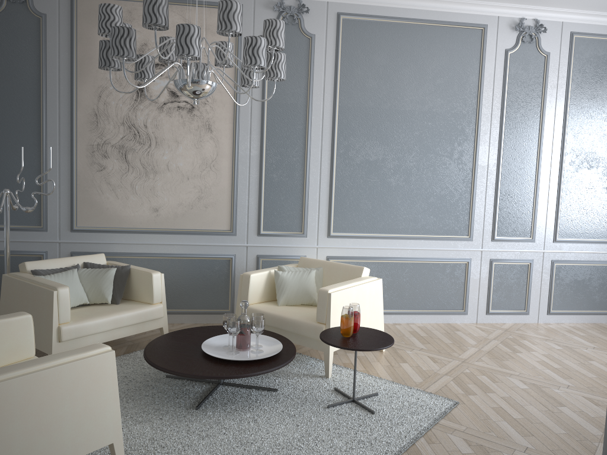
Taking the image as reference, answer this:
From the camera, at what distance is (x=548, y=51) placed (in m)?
4.54

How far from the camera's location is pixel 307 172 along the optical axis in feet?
14.2

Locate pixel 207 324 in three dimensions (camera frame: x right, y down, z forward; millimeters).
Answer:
(-787, 877, 4322)

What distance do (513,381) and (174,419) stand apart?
2125 mm

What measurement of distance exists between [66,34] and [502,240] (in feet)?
13.0

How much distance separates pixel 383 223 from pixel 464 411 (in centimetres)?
189

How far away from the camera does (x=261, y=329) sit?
2992mm

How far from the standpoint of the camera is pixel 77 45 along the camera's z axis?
158 inches

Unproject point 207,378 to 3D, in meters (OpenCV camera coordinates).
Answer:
(-0.49, 0.81, 2.66)

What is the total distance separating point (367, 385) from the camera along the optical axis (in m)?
3.18

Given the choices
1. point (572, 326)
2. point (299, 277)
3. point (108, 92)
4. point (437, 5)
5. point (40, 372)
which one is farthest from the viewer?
point (572, 326)

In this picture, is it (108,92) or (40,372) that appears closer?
(40,372)

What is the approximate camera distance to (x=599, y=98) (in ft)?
15.2

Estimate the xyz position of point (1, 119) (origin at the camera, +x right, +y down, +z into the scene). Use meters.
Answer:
(-2.30, -0.75, 4.00)

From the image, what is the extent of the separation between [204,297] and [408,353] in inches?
66.6

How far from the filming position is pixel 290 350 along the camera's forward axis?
3091 mm

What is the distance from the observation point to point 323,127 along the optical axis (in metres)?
4.33

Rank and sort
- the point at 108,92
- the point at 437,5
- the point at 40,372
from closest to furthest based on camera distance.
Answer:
1. the point at 40,372
2. the point at 108,92
3. the point at 437,5

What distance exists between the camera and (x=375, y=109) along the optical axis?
438 centimetres

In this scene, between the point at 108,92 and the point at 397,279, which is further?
the point at 397,279

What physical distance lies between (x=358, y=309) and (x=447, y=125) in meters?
2.19

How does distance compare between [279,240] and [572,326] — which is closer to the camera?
[279,240]

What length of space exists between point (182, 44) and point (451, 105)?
9.12 feet
